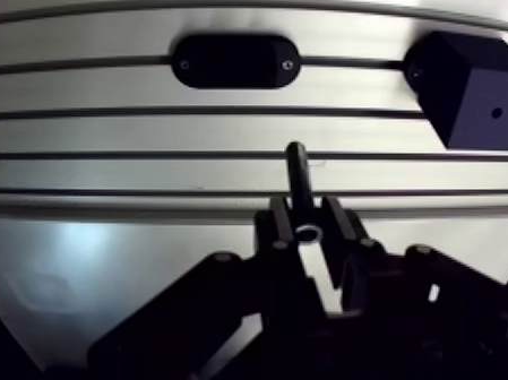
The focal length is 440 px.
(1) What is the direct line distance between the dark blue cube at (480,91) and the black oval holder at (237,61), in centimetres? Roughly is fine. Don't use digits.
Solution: Nineteen centimetres
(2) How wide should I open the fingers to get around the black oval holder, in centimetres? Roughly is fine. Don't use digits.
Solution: Four centimetres
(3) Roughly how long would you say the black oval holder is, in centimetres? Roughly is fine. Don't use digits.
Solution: Ten centimetres
